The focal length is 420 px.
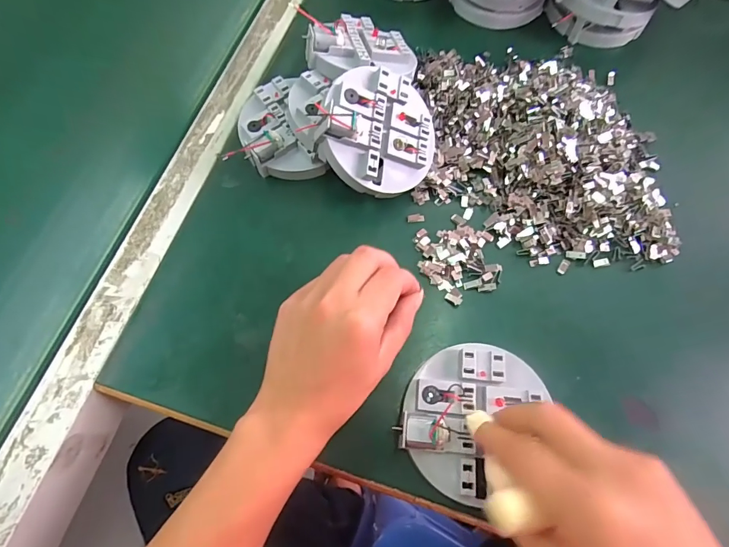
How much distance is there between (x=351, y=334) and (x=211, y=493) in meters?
0.124

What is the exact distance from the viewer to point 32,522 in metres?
0.289

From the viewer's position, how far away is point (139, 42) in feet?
2.633

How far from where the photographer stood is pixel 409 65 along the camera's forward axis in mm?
388

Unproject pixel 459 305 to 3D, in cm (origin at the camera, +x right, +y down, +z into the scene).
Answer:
(7.6, 2.6, 33.1)

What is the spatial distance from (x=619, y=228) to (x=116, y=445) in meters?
0.571

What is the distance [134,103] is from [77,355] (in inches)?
27.34

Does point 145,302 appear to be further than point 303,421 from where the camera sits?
Yes

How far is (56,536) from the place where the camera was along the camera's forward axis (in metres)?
0.314

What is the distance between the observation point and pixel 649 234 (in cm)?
34.3

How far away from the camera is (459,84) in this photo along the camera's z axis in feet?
1.299

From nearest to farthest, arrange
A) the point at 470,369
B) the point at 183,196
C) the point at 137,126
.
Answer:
the point at 470,369, the point at 183,196, the point at 137,126

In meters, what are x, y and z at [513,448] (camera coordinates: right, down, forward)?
(0.080, 0.094, 0.223)

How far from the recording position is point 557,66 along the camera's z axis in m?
0.414

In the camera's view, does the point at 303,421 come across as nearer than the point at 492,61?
Yes

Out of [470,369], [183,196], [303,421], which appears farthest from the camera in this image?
[183,196]

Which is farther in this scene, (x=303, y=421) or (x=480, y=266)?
(x=480, y=266)

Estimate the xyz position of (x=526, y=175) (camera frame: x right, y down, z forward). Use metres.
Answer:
(0.138, -0.084, 0.356)

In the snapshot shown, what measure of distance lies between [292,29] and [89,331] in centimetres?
35.4

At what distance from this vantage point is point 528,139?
361 millimetres

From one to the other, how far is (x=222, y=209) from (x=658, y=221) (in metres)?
0.368

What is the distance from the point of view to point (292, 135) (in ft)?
1.204

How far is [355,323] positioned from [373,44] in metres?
0.273
